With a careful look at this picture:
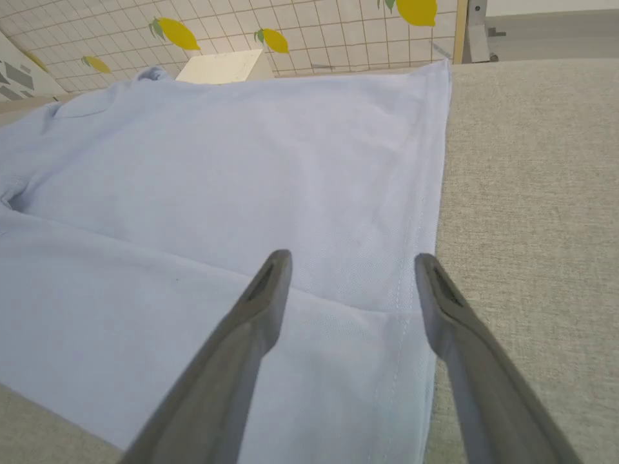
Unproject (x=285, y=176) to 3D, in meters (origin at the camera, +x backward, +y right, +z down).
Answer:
(-0.229, -0.016, -0.039)

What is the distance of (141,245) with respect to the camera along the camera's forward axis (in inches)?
8.91

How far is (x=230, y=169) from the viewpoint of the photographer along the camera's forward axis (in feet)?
0.815

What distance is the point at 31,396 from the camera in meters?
0.190

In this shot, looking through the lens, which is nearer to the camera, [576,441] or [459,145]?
[576,441]

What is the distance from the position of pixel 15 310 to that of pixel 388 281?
247mm

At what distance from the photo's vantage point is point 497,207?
0.172m

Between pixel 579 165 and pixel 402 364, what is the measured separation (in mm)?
160

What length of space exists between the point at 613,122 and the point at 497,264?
0.454ft

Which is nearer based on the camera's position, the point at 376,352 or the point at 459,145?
the point at 376,352

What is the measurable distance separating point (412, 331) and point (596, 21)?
100.1cm

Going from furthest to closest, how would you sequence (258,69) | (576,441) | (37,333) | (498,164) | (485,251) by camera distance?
(258,69) → (37,333) → (498,164) → (485,251) → (576,441)

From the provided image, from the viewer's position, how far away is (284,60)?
2.714 ft

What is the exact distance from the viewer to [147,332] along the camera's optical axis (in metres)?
0.189

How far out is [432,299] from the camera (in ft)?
0.279

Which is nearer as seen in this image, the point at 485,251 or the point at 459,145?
the point at 485,251

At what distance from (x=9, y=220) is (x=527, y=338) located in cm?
36.3

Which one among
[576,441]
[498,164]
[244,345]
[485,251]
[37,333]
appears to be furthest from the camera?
[37,333]

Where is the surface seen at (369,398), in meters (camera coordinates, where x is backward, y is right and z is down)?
(-0.141, 0.027, 0.075)

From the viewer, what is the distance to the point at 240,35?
80.2cm

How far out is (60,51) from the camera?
100.8cm

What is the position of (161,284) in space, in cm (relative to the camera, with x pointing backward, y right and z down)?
(-20.2, -8.9, 3.2)

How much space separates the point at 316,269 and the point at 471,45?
2.615ft
